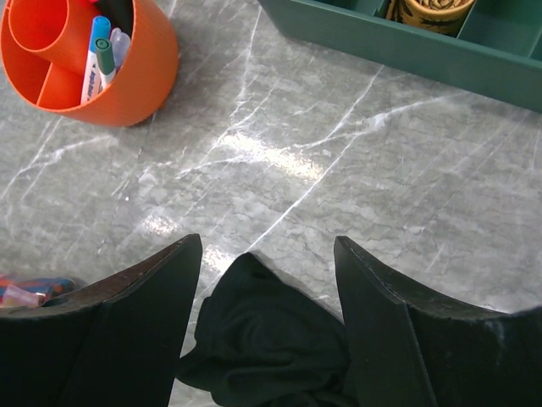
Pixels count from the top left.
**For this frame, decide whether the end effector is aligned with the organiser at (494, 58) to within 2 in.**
no

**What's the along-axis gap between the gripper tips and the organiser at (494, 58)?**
The organiser at (494, 58): 12.6 cm.

